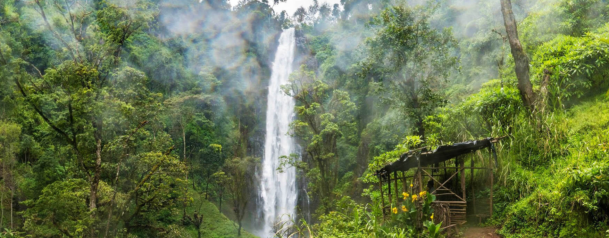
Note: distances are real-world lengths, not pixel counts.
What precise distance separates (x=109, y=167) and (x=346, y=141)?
477 inches

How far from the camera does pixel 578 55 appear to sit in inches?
296

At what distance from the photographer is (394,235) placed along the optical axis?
5.05 m

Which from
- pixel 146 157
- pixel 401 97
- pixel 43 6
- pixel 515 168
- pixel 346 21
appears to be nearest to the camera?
pixel 515 168

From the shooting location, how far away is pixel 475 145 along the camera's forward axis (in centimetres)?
645

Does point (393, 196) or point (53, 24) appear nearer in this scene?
point (393, 196)

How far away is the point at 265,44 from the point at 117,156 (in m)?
17.9

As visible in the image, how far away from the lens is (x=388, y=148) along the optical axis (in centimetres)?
1808

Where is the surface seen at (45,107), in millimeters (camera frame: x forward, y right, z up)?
(18453, -11522, 495)

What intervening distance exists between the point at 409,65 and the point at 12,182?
15441 millimetres

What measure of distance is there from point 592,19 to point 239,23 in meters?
25.3

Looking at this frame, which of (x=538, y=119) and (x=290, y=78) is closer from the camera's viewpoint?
(x=538, y=119)

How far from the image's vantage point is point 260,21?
3220 centimetres

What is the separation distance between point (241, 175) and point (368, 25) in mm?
11321

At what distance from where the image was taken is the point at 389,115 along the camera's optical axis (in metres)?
17.2

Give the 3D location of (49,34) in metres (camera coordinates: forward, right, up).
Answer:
(21.61, -13.29, 4.42)

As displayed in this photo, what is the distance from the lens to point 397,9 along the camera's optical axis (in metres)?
11.0

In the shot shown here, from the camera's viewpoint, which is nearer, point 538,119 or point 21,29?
point 538,119

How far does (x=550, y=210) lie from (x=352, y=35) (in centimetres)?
2231

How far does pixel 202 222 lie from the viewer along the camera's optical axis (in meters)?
18.7

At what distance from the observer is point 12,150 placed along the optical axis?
646 inches

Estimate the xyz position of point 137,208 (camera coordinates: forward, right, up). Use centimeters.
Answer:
(1363, -549, -294)

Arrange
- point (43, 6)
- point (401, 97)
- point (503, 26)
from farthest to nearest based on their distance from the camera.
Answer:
point (43, 6)
point (503, 26)
point (401, 97)
